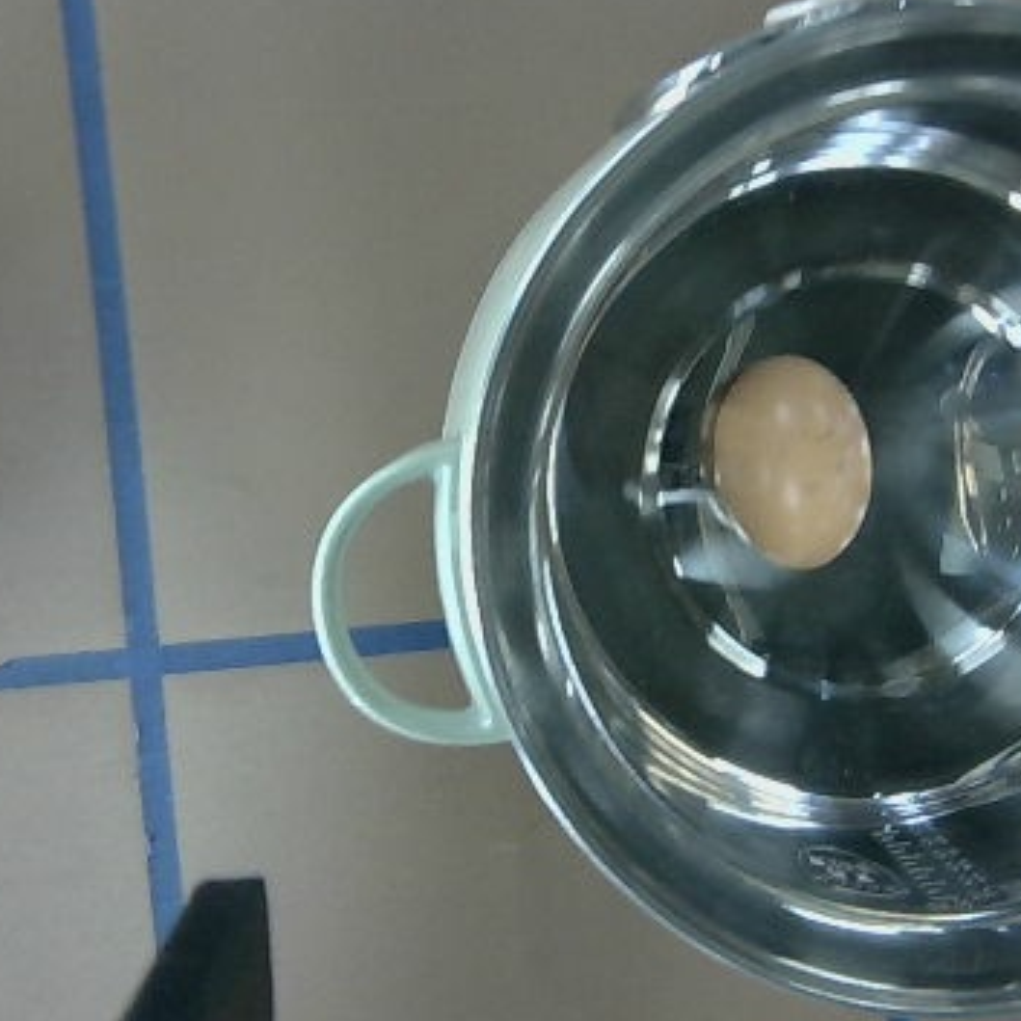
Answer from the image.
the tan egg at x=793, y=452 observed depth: 38.4 centimeters.
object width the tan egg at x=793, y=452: 4.6 centimeters.
